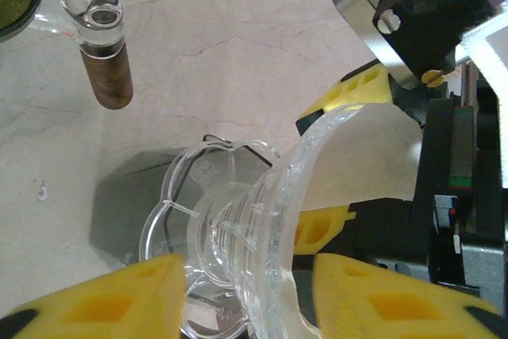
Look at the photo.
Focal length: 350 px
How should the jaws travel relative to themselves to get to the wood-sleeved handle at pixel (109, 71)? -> 6.6 centimetres to the left / 2.8 centimetres up / 9.6 centimetres forward
